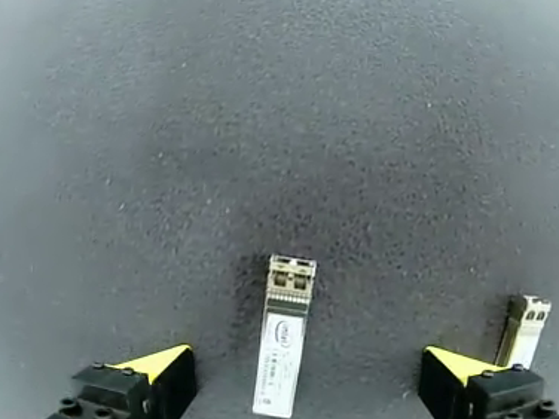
Question: What gripper opening do I need for the optical module?
Answer: I'd say 1.4 cm.

